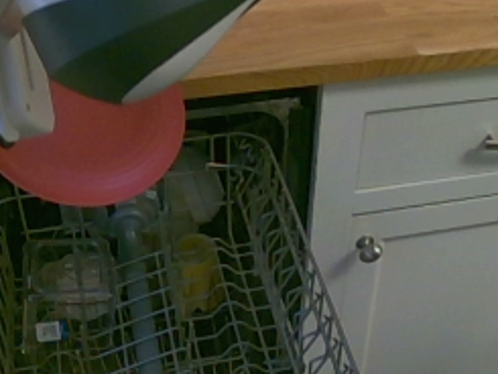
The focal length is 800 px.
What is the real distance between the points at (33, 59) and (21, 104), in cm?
5.2
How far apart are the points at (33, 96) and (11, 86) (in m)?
0.037
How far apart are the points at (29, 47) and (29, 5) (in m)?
0.181
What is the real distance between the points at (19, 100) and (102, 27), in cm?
17.9
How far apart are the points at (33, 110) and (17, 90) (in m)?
0.030
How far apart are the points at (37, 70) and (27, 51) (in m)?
0.021
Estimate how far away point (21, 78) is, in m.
0.537
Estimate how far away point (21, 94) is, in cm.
53.3
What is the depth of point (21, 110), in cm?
53.4
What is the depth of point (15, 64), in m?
0.528
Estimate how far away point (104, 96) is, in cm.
40.9
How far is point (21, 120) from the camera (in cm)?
55.0
